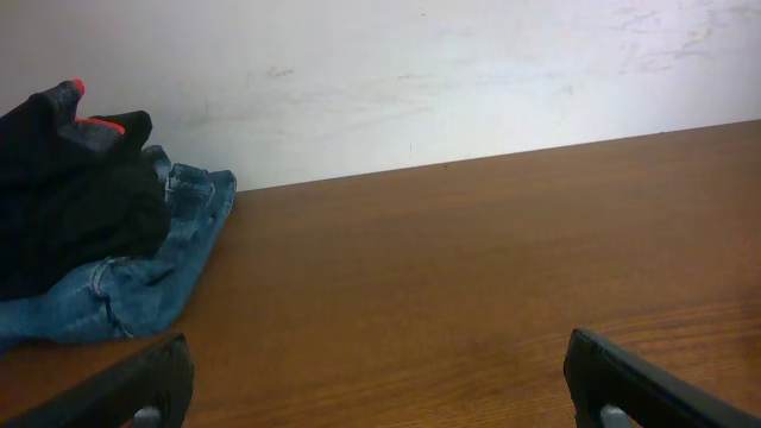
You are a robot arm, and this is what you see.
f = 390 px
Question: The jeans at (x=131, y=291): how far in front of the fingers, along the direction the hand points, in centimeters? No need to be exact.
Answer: Still 21 centimeters.

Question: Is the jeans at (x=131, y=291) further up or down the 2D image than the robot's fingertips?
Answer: The jeans at (x=131, y=291) is further up in the 2D image.

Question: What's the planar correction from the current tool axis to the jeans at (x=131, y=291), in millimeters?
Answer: Shift 224 millimeters to the left and 138 millimeters down.

